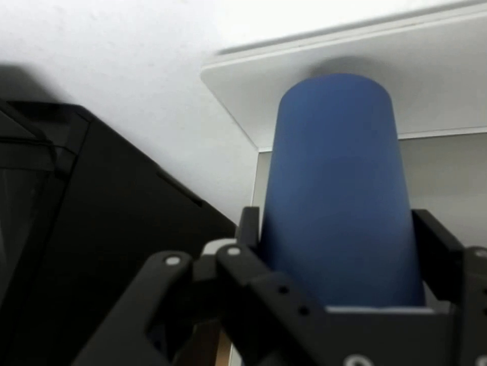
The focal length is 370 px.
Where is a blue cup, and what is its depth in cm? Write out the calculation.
Pixel: (339, 173)
Opposite edges: (264, 209), (406, 185)
Apparent size = √((406 − 264)² + (209 − 185)²) = 144 px
True size ≈ 6.1 cm
Depth = focal length × true size ÷ apparent size = 370 × 6.1 ÷ 144 = 15.7 cm
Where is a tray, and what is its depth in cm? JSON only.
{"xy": [458, 82], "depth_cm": 20.6}
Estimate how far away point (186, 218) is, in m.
0.448
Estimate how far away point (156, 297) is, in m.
0.097
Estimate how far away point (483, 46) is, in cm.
18.2
